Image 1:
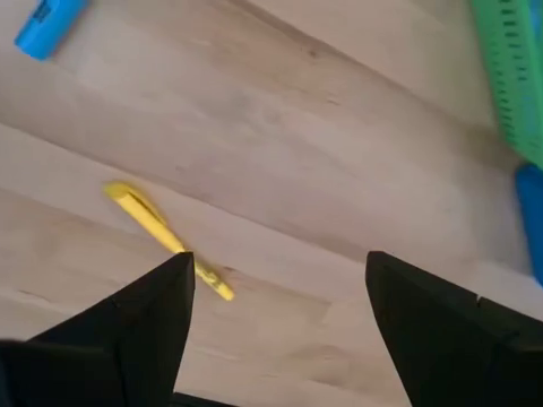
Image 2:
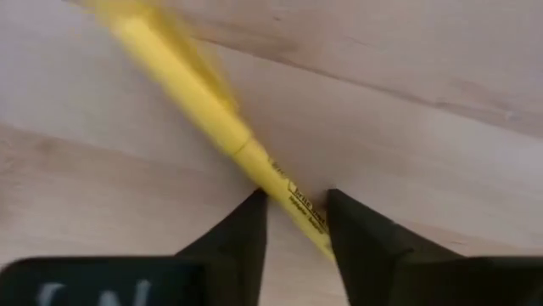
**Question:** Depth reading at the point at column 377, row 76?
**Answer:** 9.3 centimeters

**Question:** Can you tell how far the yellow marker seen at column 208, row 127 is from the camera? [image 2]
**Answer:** 8.4 centimeters

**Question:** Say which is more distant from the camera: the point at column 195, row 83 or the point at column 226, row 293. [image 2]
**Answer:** the point at column 195, row 83

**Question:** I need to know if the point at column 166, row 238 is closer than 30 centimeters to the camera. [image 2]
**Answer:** yes

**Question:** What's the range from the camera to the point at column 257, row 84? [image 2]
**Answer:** 9.4 centimeters

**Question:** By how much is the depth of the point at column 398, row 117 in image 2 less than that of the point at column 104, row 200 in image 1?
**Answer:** 17.5 centimeters

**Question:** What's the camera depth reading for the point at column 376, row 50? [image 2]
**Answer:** 9.0 centimeters

